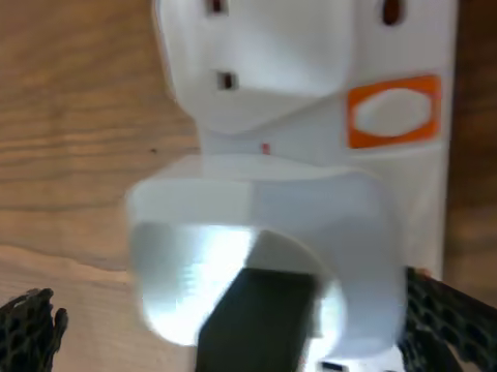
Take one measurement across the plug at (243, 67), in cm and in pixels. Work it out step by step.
Physical size ≈ 4.7 cm
Opposite edges: (167, 67), (350, 67)
Size in the image = 350 - 167 = 183 px
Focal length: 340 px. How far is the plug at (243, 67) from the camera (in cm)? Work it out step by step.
Depth = focal length · physical size / size in the image = 340 · 4.7 / 183 = 8.7 cm
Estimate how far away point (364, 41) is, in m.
0.075
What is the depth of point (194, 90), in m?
0.093
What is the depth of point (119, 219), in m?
0.168
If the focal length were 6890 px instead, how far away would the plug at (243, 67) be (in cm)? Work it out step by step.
Depth = focal length · physical size / size in the image = 6890 · 4.7 / 183 = 177.0 cm
